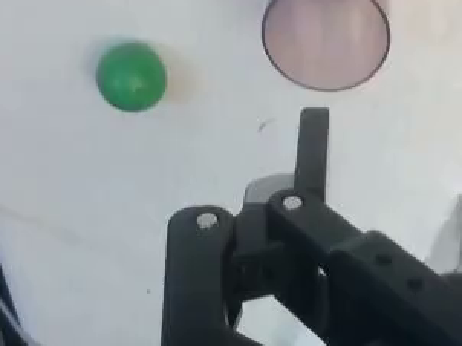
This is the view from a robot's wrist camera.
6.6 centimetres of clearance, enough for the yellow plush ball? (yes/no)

No yellow plush ball in view

